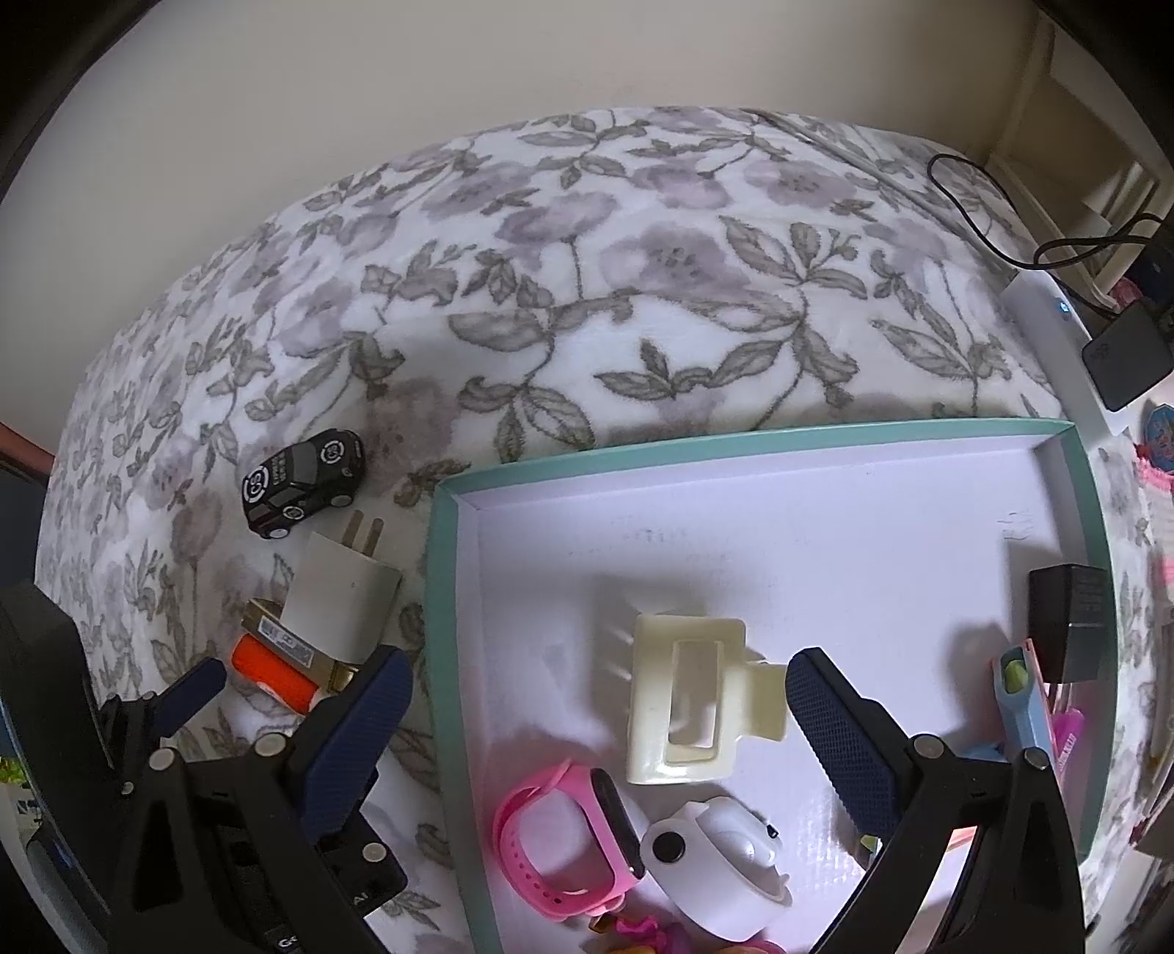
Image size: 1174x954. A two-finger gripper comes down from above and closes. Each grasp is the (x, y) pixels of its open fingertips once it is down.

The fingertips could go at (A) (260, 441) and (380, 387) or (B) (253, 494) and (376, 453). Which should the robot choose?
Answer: B

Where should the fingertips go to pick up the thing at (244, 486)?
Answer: [[302, 424], [309, 556]]

